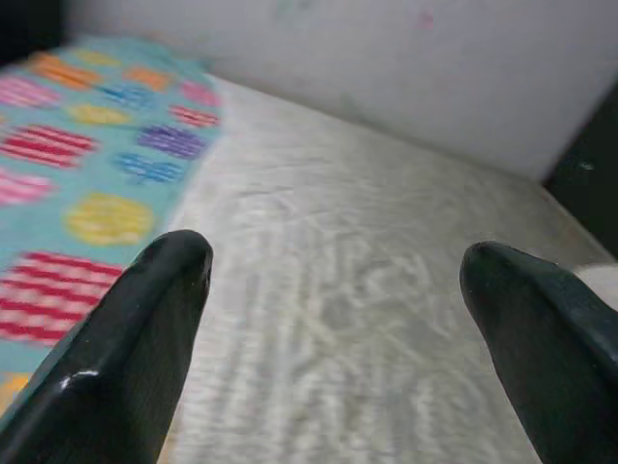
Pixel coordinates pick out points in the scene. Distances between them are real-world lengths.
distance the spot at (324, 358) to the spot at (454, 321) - 28 cm
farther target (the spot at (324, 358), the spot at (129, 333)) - The spot at (324, 358)
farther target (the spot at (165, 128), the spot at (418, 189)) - The spot at (418, 189)
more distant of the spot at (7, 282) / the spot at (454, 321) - The spot at (454, 321)
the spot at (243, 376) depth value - 48 cm
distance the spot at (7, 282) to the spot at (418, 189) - 96 cm
